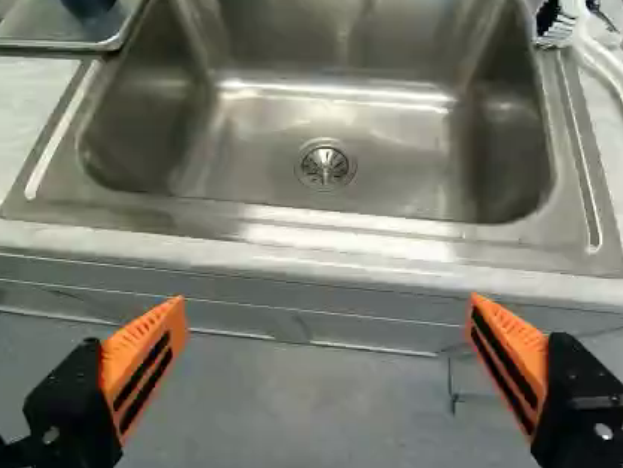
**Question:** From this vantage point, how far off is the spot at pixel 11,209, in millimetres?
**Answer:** I'd estimate 385 millimetres.

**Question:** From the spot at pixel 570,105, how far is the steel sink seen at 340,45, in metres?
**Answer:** It comes to 0.384 metres.

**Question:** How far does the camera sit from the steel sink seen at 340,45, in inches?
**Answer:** About 24.5 inches from the camera.

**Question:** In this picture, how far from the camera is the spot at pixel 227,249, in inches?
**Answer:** Close to 14.0 inches.

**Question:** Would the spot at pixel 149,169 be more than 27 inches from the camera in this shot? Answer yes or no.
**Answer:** No.

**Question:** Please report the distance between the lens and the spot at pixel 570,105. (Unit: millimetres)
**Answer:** 396 millimetres from the camera.

